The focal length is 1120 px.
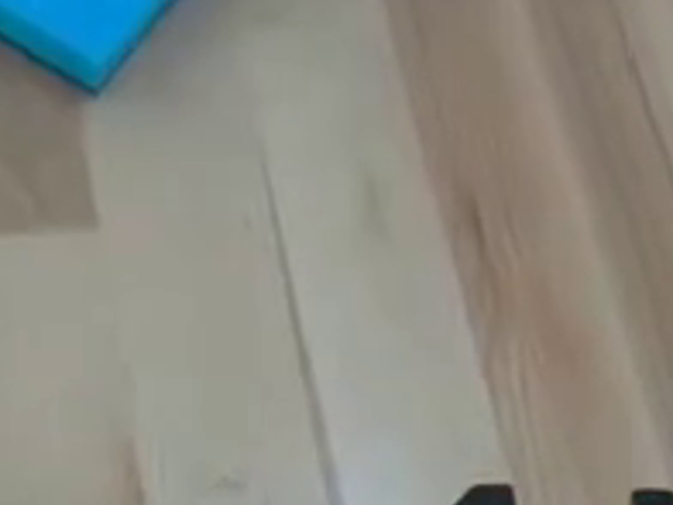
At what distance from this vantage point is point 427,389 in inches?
11.11

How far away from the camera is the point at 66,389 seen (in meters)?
0.264

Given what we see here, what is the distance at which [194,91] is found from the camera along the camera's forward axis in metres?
0.305

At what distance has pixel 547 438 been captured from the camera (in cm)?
28.4

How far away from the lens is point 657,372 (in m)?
0.299

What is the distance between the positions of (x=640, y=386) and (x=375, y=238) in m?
0.082

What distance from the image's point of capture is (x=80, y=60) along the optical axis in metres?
0.287

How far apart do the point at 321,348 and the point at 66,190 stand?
0.239 ft

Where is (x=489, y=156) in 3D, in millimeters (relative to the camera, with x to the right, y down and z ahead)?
(44, -27, 318)

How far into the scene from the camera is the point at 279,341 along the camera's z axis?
28.0cm

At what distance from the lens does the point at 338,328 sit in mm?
285

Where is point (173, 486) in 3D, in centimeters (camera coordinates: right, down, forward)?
(-3.7, 5.4, 25.9)

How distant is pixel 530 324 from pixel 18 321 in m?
0.128

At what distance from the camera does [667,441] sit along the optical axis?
291 mm

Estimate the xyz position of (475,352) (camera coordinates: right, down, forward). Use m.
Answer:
(0.037, 0.026, 0.290)
